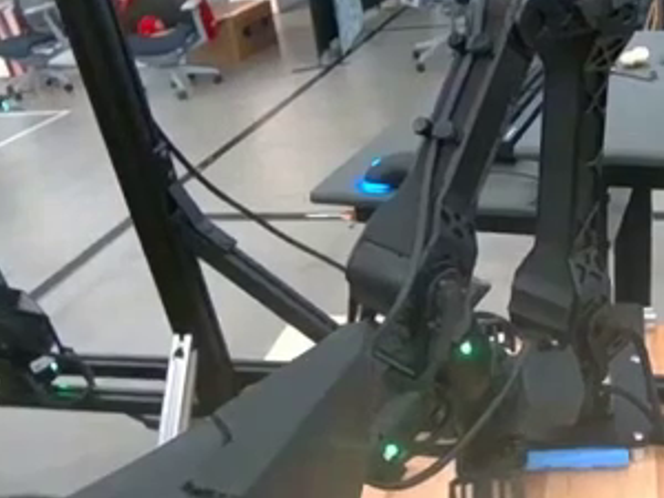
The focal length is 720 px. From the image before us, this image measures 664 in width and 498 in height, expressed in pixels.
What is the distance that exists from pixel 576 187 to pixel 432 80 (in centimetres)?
410.7

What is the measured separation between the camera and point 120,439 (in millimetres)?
2125

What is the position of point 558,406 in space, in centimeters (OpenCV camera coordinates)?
(17.4, 12.1, 53.2)

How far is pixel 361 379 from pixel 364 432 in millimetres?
11

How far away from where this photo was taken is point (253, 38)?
557.4cm

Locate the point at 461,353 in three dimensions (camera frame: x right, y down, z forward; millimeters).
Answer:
(88, 70, 478)

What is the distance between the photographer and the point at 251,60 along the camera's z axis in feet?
18.332

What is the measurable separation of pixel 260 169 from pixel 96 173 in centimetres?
90.8

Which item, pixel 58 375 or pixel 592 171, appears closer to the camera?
pixel 592 171

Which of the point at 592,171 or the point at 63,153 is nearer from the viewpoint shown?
the point at 592,171

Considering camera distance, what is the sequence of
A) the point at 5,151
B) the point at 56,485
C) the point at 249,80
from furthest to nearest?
1. the point at 249,80
2. the point at 5,151
3. the point at 56,485

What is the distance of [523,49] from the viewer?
0.446 meters

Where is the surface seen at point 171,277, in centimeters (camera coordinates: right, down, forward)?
(-14.2, 2.6, 69.7)

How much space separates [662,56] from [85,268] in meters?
2.461

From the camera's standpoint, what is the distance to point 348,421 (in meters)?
0.087

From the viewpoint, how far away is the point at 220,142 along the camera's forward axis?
4.137 meters

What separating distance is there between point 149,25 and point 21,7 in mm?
1025

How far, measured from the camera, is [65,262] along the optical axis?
3105 millimetres

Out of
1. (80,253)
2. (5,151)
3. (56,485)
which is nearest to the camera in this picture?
(56,485)

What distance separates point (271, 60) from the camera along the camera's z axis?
5.514 metres

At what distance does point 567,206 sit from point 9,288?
22.81 inches

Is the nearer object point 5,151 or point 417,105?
point 417,105

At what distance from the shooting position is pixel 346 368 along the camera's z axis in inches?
3.48
